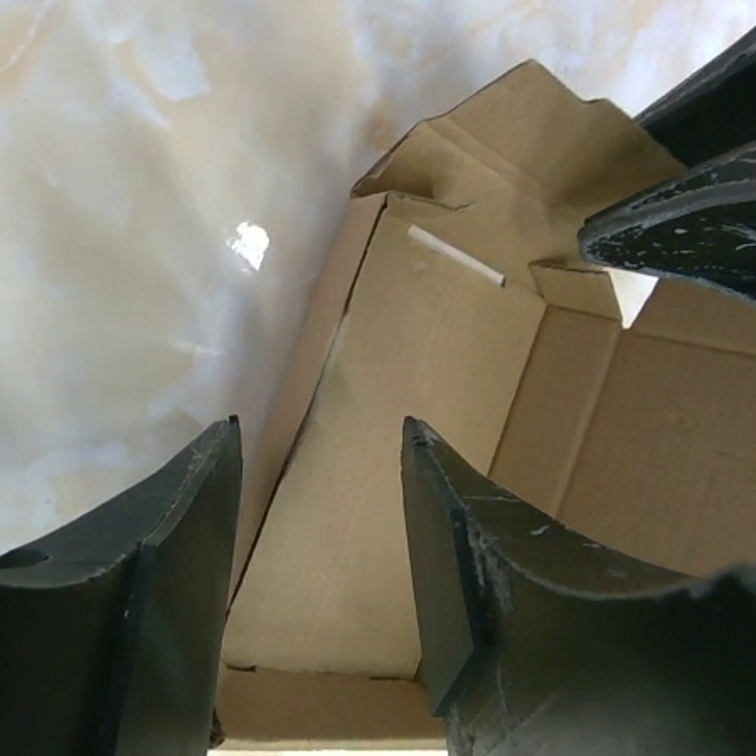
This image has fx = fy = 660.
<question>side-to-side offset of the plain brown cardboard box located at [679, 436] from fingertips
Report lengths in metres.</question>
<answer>Right by 0.091 m</answer>
